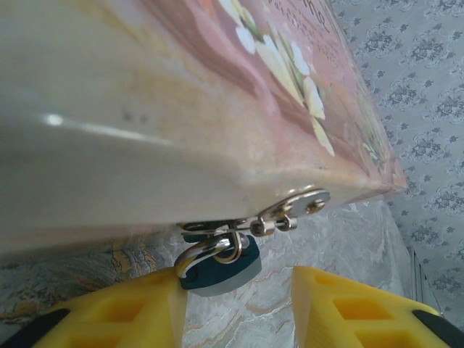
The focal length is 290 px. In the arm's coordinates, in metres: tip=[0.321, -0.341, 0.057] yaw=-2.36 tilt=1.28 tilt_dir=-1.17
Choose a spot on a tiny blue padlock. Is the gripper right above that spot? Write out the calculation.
Tiny blue padlock: pixel (221, 270)
Spot straight below the gripper: (158, 296)
Error right in the image ~ -0.015 m (measured in the arm's xy plane; from this camera angle, the point appears right of the landing spot)
Error up in the image ~ -0.002 m
Image right, in the arm's axes = (cos(yaw), sin(yaw)) = (cos(-2.36), sin(-2.36)) = (-0.710, -0.704)
Image up, in the arm's axes = (-sin(yaw), cos(yaw)) = (0.704, -0.710)
Move = error right * image right + error up * image up = -0.015 * (-0.710, -0.704) + (-0.002) * (0.704, -0.710) = (0.009, 0.012) m
Goal = tip + move = (0.321, -0.341) + (0.009, 0.012) = (0.330, -0.329) m
Distance to move = sqrt(0.009**2 + 0.012**2) = 0.015 m
Lined up (within 0.02 m)? 0.015 < 0.02, so yes
